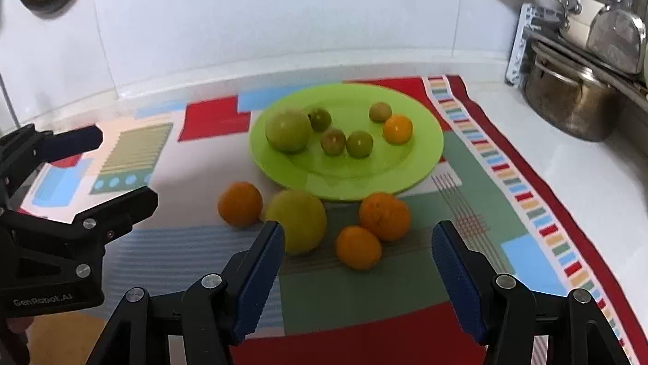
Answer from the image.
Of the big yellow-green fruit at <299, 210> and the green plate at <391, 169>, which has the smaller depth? the big yellow-green fruit
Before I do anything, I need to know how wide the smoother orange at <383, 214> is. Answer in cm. approx. 4.2 cm
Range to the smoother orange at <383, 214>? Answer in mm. approx. 207 mm
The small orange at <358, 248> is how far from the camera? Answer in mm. approx. 194 mm
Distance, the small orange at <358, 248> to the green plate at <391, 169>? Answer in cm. approx. 10.9 cm
